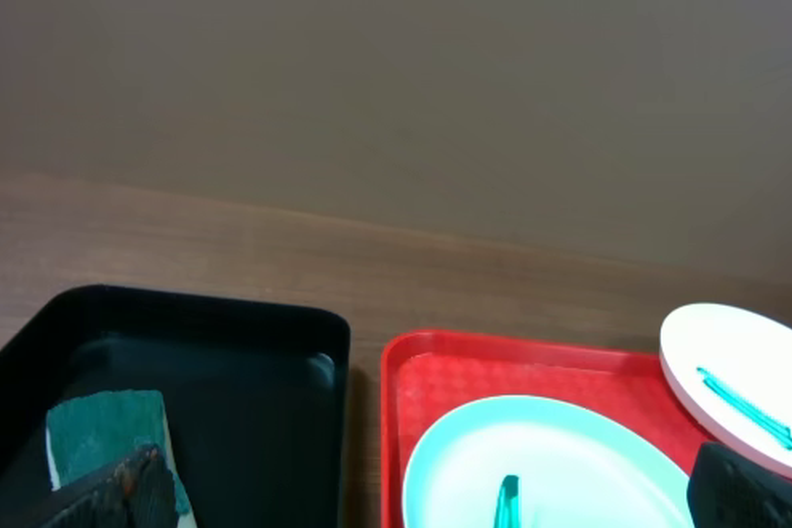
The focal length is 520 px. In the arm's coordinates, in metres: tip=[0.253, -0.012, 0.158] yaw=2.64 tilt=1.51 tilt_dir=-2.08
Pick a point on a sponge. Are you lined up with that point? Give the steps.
Sponge: pixel (100, 424)
Going straight down, the gripper lands: below the picture
Gap right in the picture ≈ -0.141 m
Gap up in the picture ≈ 0.121 m
Picture right, in the arm's axes = (cos(yaw), sin(yaw)) = (cos(2.64), sin(2.64)) = (-0.877, 0.481)
Picture up, in the arm's axes = (-sin(yaw), cos(yaw)) = (-0.481, -0.877)
Move = gap right * picture right + gap up * picture up = -0.141 * (-0.877, 0.481) + 0.121 * (-0.481, -0.877) = (0.065, -0.174) m
Target = tip + move = (0.253, -0.012) + (0.065, -0.174) = (0.318, -0.186) m
Length of the move = sqrt(0.065^2 + (-0.174)^2) = 0.186 m
Lined up (within 0.02 m)? 0.186 >= 0.02, so no
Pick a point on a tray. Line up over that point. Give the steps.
Tray: pixel (242, 360)
Going straight down, the gripper lands: below the picture
Gap right in the picture ≈ -0.102 m
Gap up in the picture ≈ 0.222 m
Picture right, in the arm's axes = (cos(yaw), sin(yaw)) = (cos(2.64), sin(2.64)) = (-0.877, 0.481)
Picture up, in the arm's axes = (-sin(yaw), cos(yaw)) = (-0.481, -0.877)
Move = gap right * picture right + gap up * picture up = -0.102 * (-0.877, 0.481) + 0.222 * (-0.481, -0.877) = (-0.017, -0.244) m
Target = tip + move = (0.253, -0.012) + (-0.017, -0.244) = (0.236, -0.256) m
Length of the move = sqrt((-0.017)^2 + (-0.244)^2) = 0.245 m
Lined up to begin with (within 0.02 m)? 0.245 >= 0.02, so no
